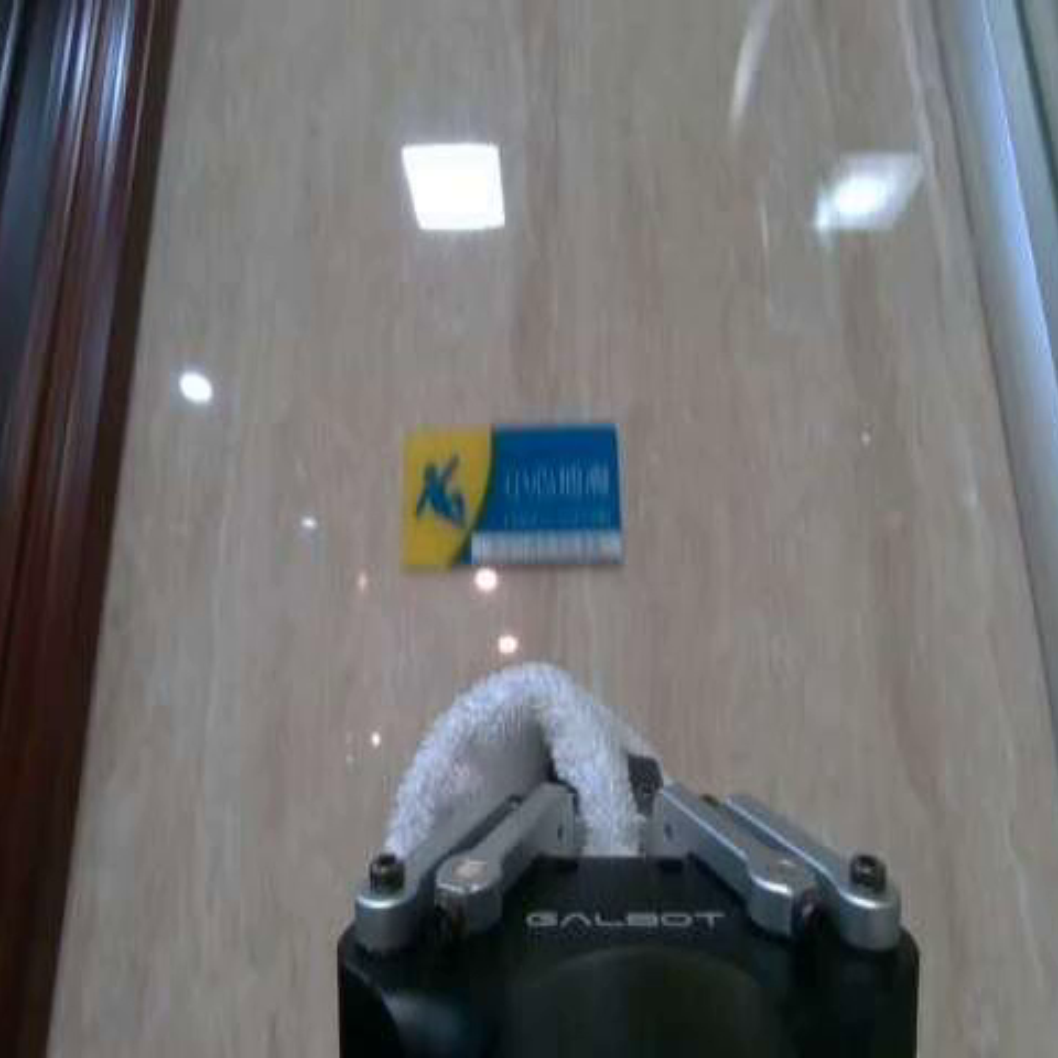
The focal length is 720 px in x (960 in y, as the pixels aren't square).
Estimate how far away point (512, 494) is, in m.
0.412
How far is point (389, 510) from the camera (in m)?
0.409
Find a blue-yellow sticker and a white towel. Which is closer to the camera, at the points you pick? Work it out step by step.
Blue-yellow sticker: at (497, 494), depth ~ 41.1 cm
White towel: at (525, 721), depth ~ 18.9 cm
Depths: 18.9 < 41.1
Answer: white towel
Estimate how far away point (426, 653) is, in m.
0.390
